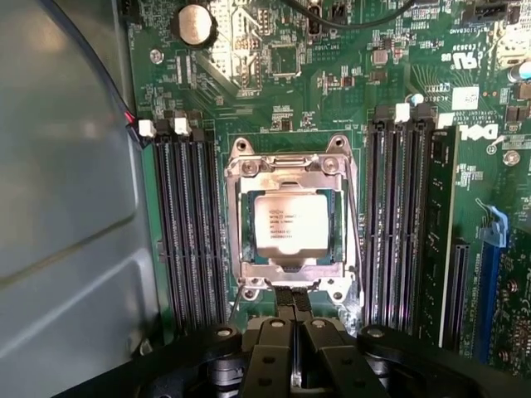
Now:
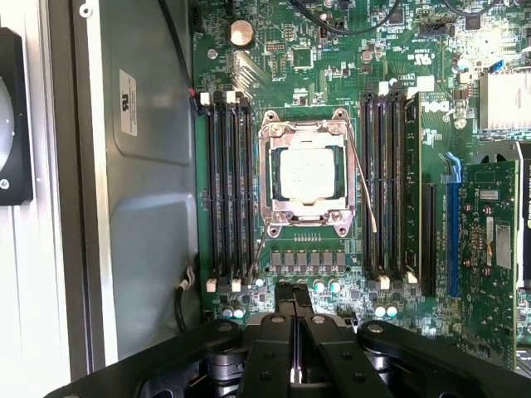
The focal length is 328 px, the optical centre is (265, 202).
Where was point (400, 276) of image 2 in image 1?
hidden
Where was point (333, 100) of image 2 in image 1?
[329, 123]
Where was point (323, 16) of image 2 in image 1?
[314, 1]
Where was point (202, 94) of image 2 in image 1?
[142, 123]
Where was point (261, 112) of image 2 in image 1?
[229, 139]
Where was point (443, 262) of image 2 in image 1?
[469, 335]
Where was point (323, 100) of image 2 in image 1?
[314, 123]
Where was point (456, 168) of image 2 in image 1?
[501, 227]
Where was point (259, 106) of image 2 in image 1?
[226, 131]
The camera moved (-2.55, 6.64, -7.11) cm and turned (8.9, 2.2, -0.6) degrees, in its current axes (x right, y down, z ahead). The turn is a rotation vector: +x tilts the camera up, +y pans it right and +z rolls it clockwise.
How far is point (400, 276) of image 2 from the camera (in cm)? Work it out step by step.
In image 1: hidden, so can't triangulate
Depth ≈ 25.9 cm
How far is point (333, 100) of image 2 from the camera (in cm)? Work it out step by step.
In image 1: (329, 123)
Lens distortion: small
With the camera's turn undone = (329, 123) rotated by (-8.9, -2.2, 0.6) degrees = (315, 176)
Parallax in y = 176 − 100 = 76 px
Pixels from centre = 176 − 202 = -26 px
Depth = (focal length × move down − pixels from centre × move ahead) / parallax = (328 × 6.64 − (-26) × (-7.11)) / 76 = (2177.92 − 184.86) / 76 = 1993.06 / 76 = 26.2 cm
